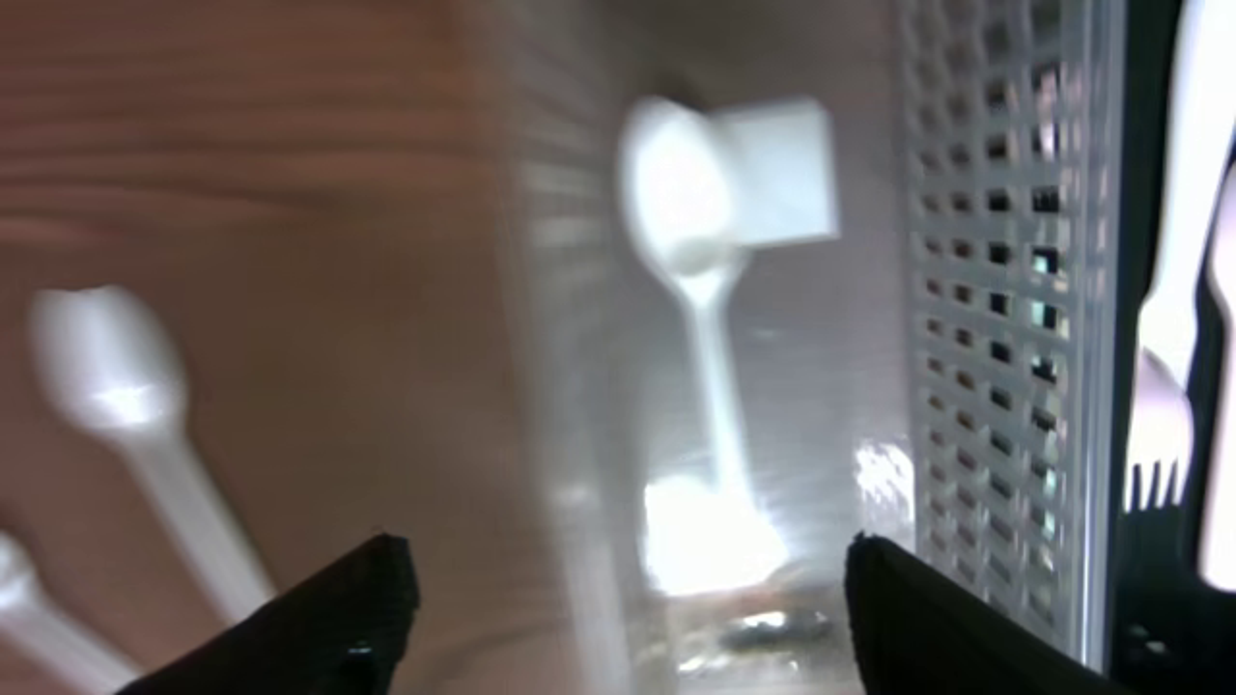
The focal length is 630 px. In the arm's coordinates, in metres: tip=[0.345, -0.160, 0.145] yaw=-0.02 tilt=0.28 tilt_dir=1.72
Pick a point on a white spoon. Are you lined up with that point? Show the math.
White spoon: pixel (109, 365)
Where the gripper would land: (638, 367)
Gap right in the image ≈ -0.219 m
Gap up in the image ≈ -0.004 m
Image right, in the arm's axes = (cos(yaw), sin(yaw)) = (cos(-0.02), sin(-0.02)) = (1.000, -0.020)
Image up, in the arm's axes = (-sin(yaw), cos(yaw)) = (0.020, 1.000)
Move = gap right × image right + gap up × image up = -0.219 × (1.000, -0.020) + (-0.004) × (0.020, 1.000) = (-0.219, 0.000) m
Goal = tip + move = (0.345, -0.160) + (-0.219, 0.000) = (0.126, -0.160) m
Length of the move = √((-0.219)² + 0.000²) = 0.219 m
Lined up (within 0.02 m)? 0.219 ≥ 0.02, so no
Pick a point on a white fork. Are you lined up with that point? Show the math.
White fork: pixel (1204, 95)
Where the gripper would land: (638, 367)
Gap right in the image ≈ 0.180 m
Gap up in the image ≈ 0.098 m
Image right, in the arm's axes = (cos(yaw), sin(yaw)) = (cos(-0.02), sin(-0.02)) = (1.000, -0.020)
Image up, in the arm's axes = (-sin(yaw), cos(yaw)) = (0.020, 1.000)
Move = gap right × image right + gap up × image up = 0.180 × (1.000, -0.020) + 0.098 × (0.020, 1.000) = (0.182, 0.094) m
Goal = tip + move = (0.345, -0.160) + (0.182, 0.094) = (0.527, -0.066) m
Length of the move = √(0.182² + 0.094²) = 0.205 m
Lined up (within 0.02 m)? 0.205 ≥ 0.02, so no
